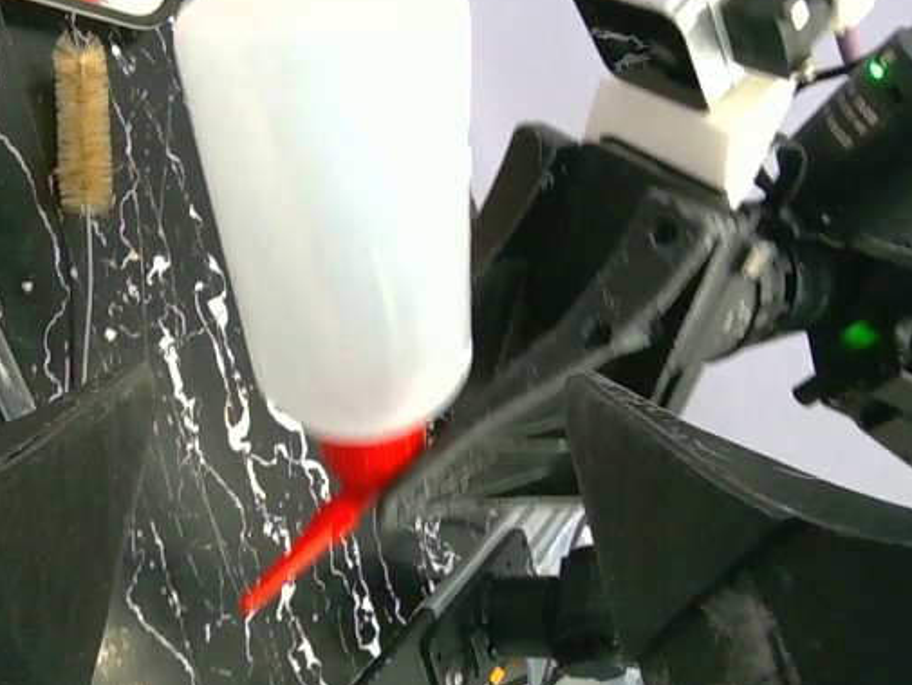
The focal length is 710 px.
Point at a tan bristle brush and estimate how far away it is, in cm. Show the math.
Position in the image: (76, 56)
Edges: (63, 209), (108, 208)
Span in the image = √((108 - 63)² + (209 - 208)²) = 45 px
Physical span ≈ 2.2 cm
Distance from the camera = focal length × physical span / span in the image = 710 × 2.2 / 45 = 34.7 cm
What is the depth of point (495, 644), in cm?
56.0
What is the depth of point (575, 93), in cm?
78.0
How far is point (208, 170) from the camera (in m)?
0.141
